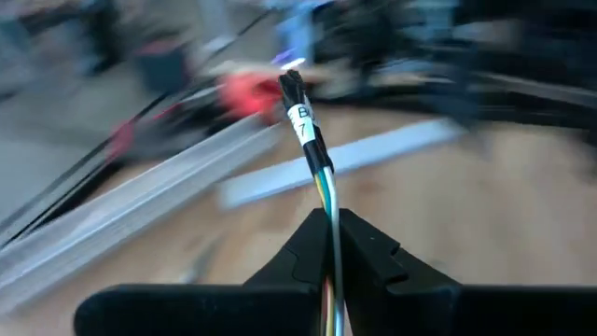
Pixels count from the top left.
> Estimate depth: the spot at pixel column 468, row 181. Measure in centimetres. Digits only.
43.2
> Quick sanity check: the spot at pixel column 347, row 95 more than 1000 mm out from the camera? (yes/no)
No.
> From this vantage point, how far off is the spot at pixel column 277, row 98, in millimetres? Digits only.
563
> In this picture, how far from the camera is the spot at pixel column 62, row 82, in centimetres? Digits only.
319.5
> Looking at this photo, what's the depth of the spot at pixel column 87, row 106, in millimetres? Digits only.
2776
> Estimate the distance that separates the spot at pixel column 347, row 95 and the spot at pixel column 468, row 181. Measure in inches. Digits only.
10.9
